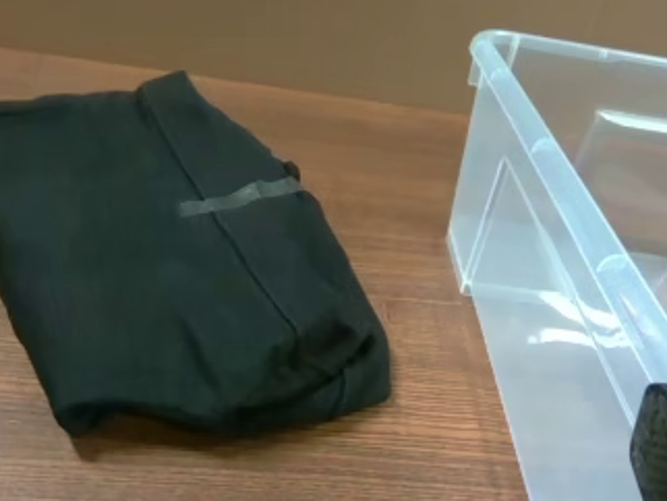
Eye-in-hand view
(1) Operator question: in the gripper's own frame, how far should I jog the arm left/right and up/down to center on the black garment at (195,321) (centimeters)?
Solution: 5.2 to the left and 11.3 down
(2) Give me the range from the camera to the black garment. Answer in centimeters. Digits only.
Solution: 29.3
